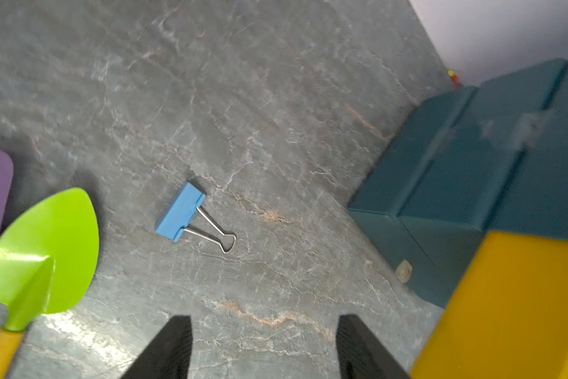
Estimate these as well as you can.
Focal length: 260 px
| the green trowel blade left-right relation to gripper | Left. |
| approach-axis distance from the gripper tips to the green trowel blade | 98 mm. |
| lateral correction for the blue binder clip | Left. |
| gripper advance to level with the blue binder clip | 151 mm. |
